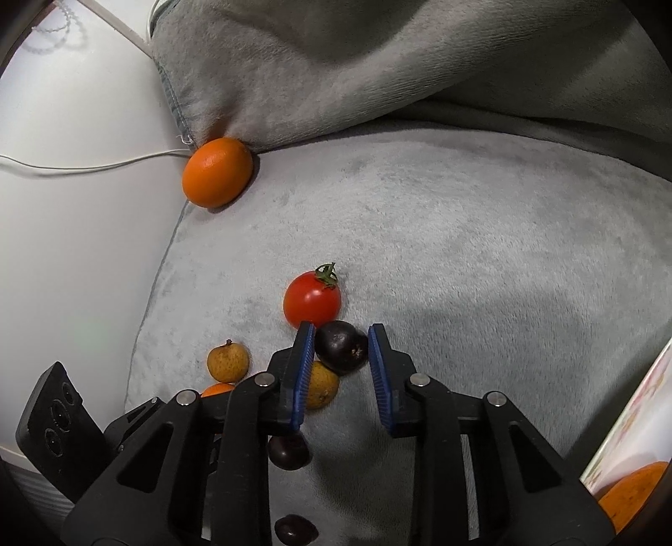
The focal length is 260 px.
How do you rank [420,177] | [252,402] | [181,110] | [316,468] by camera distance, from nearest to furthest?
[252,402] → [316,468] → [420,177] → [181,110]

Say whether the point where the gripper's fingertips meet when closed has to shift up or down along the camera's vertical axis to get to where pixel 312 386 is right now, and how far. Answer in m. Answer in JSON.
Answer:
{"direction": "down", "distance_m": 0.021}

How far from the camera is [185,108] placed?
7.75 inches

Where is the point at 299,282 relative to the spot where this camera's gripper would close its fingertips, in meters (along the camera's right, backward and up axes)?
(-0.021, -0.003, 0.028)

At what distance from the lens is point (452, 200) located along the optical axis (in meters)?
0.132

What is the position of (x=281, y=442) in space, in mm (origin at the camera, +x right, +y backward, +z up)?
(-31, -113, -95)

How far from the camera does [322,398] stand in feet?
0.378

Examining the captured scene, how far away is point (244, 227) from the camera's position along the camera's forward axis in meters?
0.210

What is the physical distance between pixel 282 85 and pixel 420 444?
238 mm

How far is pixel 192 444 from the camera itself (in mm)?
50

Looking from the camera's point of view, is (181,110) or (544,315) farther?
(181,110)

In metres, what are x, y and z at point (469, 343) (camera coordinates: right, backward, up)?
(0.061, -0.105, -0.036)

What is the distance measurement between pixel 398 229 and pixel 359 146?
7.9 cm

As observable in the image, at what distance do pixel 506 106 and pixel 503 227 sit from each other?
88 mm

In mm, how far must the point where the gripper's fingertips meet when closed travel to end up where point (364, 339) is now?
15

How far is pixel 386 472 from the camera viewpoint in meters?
0.097

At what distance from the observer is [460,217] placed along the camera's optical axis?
12.7 centimetres

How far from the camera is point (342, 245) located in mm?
156

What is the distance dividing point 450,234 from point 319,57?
5.94 inches

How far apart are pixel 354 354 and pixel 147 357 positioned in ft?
0.850

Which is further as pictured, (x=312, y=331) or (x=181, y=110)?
(x=181, y=110)

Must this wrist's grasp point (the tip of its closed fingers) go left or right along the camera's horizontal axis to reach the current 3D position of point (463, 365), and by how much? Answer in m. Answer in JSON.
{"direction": "right", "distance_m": 0.056}

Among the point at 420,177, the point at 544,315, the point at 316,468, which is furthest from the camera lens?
the point at 420,177

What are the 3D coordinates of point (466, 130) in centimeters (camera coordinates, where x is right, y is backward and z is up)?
(8.7, -14.2, 9.1)

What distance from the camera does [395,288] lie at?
132 millimetres

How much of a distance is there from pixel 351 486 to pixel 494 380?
0.091 metres

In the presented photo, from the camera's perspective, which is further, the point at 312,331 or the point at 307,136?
the point at 307,136
